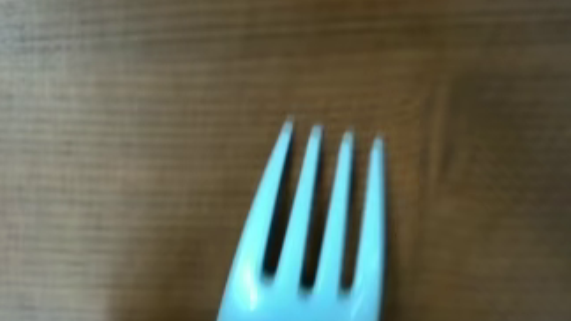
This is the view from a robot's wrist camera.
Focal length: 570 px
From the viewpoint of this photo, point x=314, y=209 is ninety-five millimetres away.
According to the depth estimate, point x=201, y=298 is one hundred millimetres from the camera.
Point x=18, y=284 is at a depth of ninety-eight millimetres.
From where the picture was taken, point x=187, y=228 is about ninety-seven millimetres away.
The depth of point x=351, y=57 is ninety-two millimetres.
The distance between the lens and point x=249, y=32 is ninety-one millimetres.
